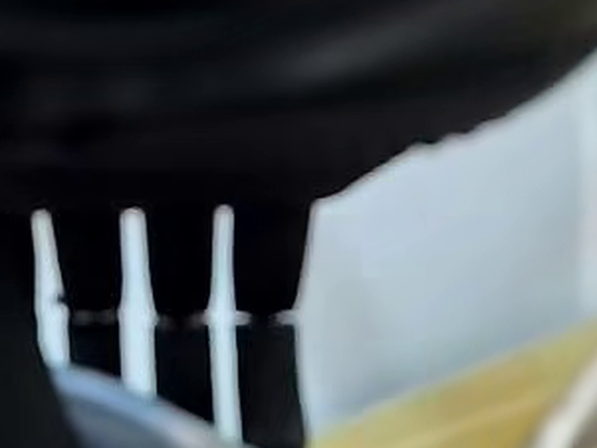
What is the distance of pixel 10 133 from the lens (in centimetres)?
5.1

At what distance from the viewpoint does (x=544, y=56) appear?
0.205ft

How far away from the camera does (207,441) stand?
0.282 feet

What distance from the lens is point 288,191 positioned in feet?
0.240

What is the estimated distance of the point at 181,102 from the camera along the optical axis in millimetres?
52

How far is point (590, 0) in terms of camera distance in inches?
2.37

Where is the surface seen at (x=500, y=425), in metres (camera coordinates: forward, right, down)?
(0.261, 0.082, 0.084)

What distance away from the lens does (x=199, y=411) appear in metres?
0.115

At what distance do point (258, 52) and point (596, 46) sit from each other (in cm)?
3.3

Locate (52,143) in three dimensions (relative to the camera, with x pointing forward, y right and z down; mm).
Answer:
(54, -23, -8)

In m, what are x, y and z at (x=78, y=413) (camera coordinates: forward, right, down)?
(0.086, -0.034, 0.029)

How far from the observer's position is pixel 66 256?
11.3 cm

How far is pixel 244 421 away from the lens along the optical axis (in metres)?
0.114
